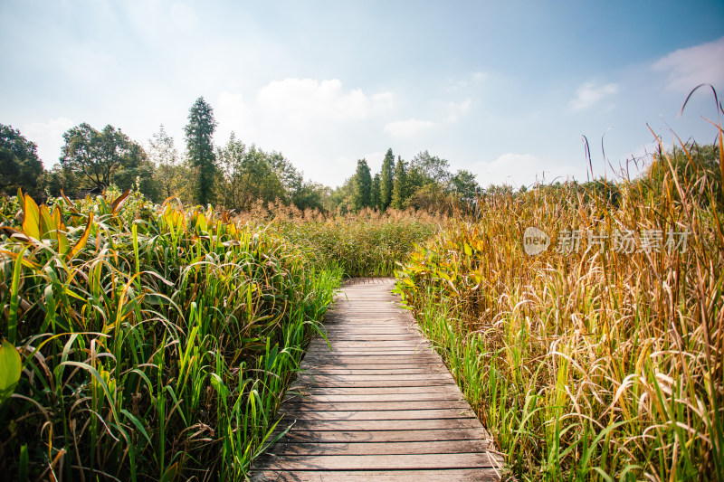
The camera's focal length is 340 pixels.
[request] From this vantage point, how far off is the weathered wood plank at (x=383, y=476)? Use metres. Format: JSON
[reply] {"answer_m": 2.07}
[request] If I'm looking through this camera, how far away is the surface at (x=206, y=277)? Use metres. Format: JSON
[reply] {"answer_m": 2.66}
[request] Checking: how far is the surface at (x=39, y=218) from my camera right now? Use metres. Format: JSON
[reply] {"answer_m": 2.34}
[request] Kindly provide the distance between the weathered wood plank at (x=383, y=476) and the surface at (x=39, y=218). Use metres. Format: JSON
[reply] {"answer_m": 2.82}
